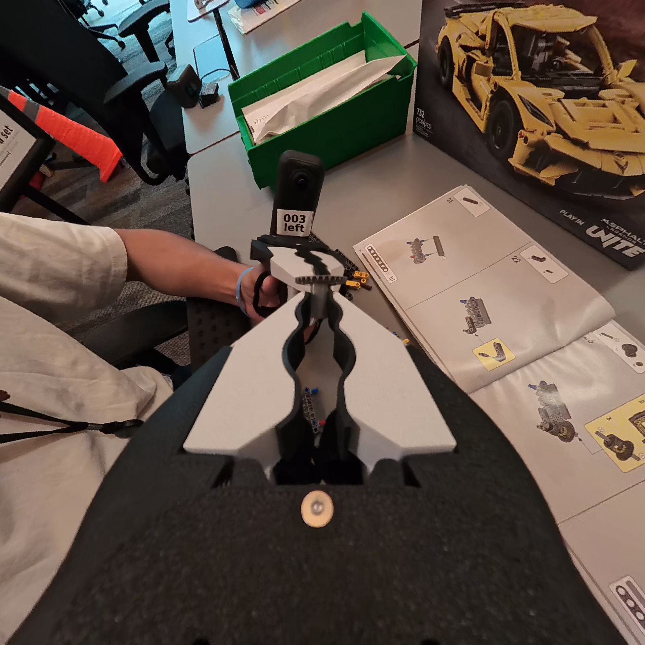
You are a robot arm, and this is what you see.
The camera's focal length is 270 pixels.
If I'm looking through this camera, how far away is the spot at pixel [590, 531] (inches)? The spot at pixel [590, 531] is at a depth of 9.6 inches.
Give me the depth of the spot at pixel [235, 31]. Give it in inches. The distance from the camera to the spot at pixel [235, 31] is 32.4 inches.
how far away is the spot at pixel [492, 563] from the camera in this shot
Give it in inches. In this image, the depth of the spot at pixel [492, 563] is roughly 1.7 inches.
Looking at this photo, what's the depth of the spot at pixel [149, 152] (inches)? The spot at pixel [149, 152] appears at a camera distance of 45.2 inches.
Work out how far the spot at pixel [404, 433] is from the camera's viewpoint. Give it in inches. The camera is separated from the spot at pixel [404, 433] by 2.6 inches.
